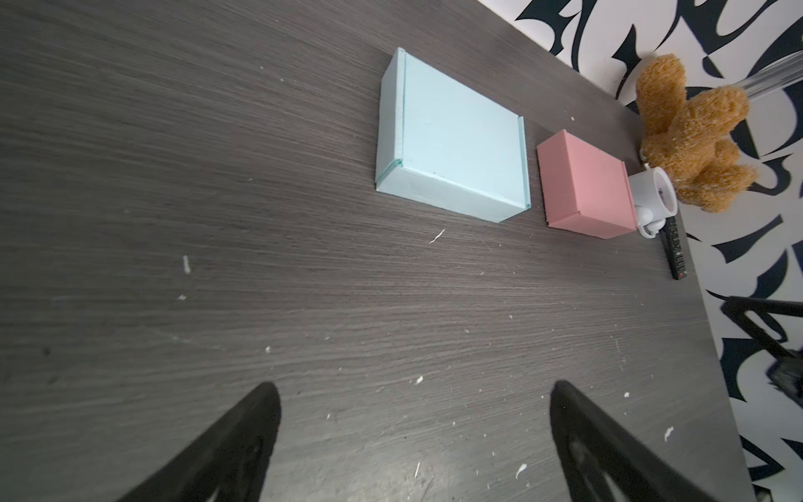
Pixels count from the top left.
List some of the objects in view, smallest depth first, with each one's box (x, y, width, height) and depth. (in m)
- light blue box: [376, 48, 155, 175]; 0.242 m
- pink box: [537, 130, 100, 109]; 0.347 m
- brown plush toy: [636, 54, 121, 159]; 0.466 m
- white mug: [629, 163, 49, 75]; 0.482 m
- black remote control: [660, 216, 26, 64]; 0.537 m

